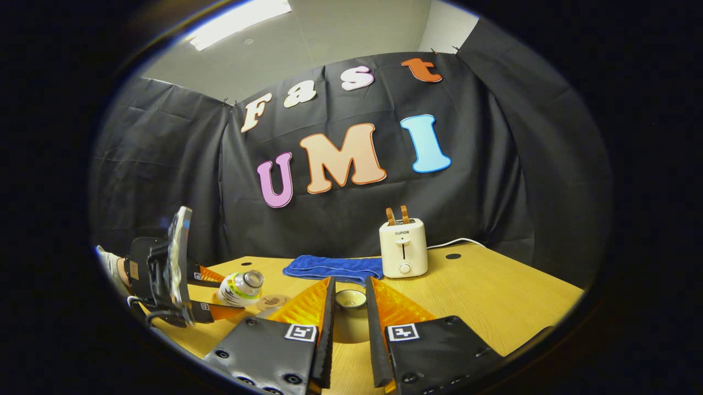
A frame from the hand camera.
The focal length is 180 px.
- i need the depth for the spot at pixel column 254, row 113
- Roughly 109.1 centimeters
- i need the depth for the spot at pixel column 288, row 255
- Roughly 85.8 centimeters
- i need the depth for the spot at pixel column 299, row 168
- Roughly 87.6 centimeters
